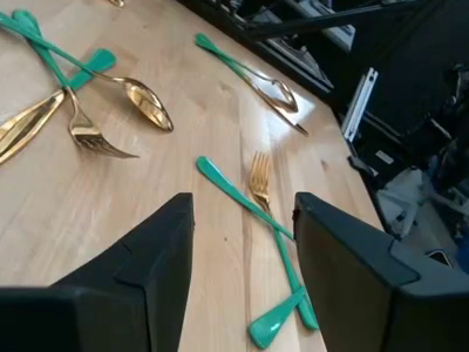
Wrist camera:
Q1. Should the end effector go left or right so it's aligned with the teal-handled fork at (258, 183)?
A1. I'd say right.

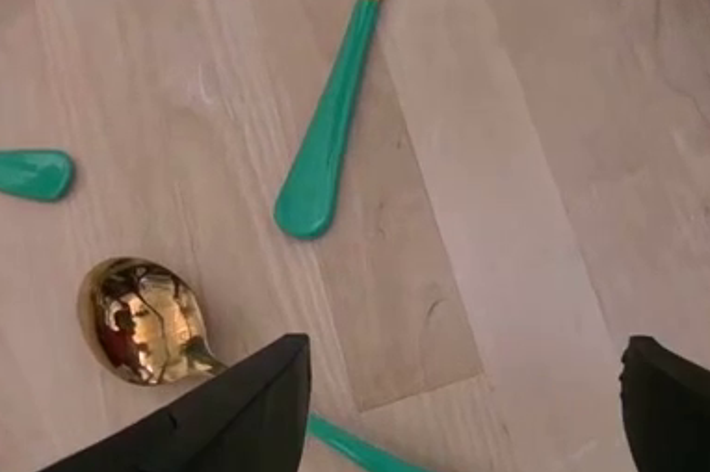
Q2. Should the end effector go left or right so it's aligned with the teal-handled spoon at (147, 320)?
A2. I'd say left.

